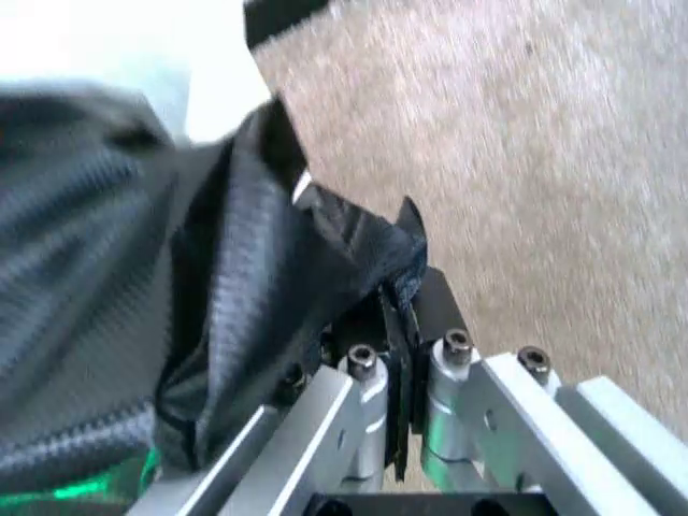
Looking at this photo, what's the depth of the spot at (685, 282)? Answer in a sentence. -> I'd say 27 centimeters.
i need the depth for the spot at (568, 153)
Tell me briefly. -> Somewhere near 33 centimeters.
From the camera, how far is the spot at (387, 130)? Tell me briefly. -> Looks like 40 centimeters.
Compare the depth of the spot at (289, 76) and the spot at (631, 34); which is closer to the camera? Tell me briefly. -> The spot at (631, 34), by the look of it.
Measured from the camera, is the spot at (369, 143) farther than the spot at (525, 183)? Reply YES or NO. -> YES.
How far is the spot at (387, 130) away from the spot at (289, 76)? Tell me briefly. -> Roughly 16 centimeters.
